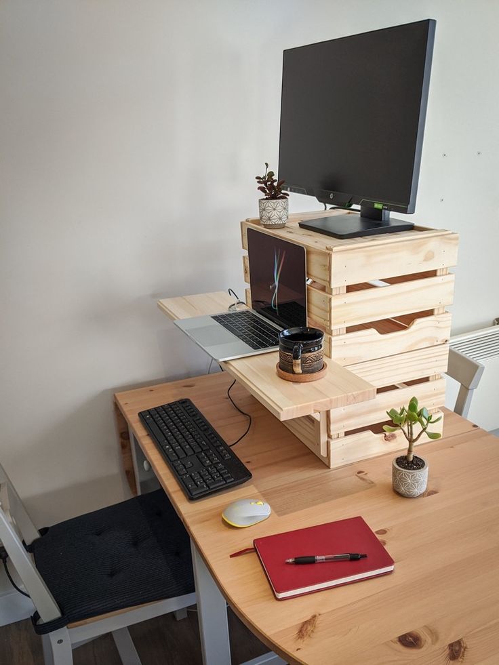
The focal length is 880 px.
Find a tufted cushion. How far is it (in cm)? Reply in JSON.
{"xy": [114, 558], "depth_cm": 175.1}
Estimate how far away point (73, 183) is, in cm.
194.1
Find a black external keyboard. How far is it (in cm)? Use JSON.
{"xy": [194, 449], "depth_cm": 176.9}
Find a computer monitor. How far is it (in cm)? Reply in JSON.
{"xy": [358, 125], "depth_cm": 162.3}
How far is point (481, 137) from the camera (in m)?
2.33
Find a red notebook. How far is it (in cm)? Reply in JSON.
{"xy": [321, 546], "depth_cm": 148.3}
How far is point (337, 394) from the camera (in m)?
1.51
